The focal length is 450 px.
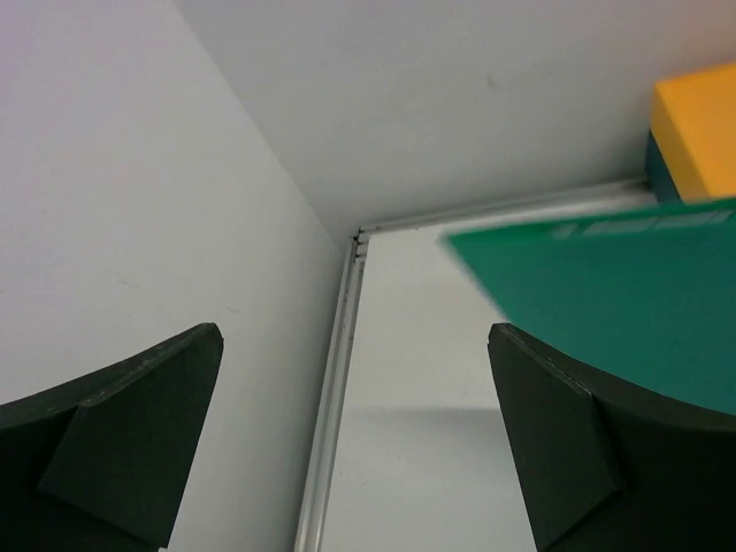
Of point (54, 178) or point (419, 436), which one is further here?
point (419, 436)

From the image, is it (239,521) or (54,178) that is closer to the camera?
(54,178)

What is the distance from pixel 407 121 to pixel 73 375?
0.551 m

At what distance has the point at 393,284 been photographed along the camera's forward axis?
28.24 inches

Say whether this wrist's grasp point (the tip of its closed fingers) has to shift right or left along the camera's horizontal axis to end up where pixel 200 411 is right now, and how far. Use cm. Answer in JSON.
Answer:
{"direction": "left", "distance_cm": 4.5}

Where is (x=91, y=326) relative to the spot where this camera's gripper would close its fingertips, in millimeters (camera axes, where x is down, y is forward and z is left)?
(32, 274, 266)

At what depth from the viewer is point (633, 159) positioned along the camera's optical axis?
69.7 centimetres

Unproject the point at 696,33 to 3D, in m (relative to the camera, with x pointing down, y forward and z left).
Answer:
(-0.300, 0.544, -0.403)

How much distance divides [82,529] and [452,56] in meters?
0.647

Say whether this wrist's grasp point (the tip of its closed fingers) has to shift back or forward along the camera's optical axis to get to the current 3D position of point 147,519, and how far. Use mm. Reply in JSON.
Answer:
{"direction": "back", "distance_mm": 50}

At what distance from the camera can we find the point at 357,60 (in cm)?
61.9

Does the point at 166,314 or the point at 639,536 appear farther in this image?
the point at 166,314

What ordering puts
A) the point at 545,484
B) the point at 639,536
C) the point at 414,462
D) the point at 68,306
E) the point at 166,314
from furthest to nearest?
1. the point at 414,462
2. the point at 166,314
3. the point at 68,306
4. the point at 545,484
5. the point at 639,536

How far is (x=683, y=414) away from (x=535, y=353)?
42 mm

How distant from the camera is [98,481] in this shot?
82mm

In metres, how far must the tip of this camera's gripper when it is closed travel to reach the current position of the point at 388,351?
0.514

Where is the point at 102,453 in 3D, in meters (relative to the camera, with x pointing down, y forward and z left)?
(0.034, 0.084, 0.052)

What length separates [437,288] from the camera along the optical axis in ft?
2.241

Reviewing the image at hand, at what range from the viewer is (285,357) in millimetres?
717

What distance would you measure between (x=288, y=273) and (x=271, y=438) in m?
0.267

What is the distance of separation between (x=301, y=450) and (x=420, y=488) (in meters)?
0.262

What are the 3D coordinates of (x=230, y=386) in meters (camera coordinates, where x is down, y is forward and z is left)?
(0.149, 0.592, 0.190)

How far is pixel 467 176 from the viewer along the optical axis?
765 mm

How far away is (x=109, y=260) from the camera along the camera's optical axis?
451 millimetres

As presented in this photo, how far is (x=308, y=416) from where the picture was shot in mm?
759

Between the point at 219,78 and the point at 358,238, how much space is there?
13.52 inches

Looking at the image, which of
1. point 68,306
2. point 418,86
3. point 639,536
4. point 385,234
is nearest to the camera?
point 639,536
